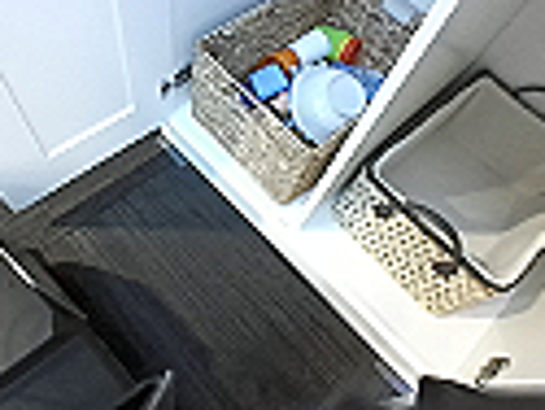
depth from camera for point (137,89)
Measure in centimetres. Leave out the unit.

71.3

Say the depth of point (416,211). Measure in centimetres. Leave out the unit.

68.4

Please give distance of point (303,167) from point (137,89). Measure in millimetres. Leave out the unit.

352

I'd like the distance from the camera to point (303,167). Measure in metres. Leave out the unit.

0.681

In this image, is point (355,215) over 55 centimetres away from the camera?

yep

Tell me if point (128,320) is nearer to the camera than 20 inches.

nope

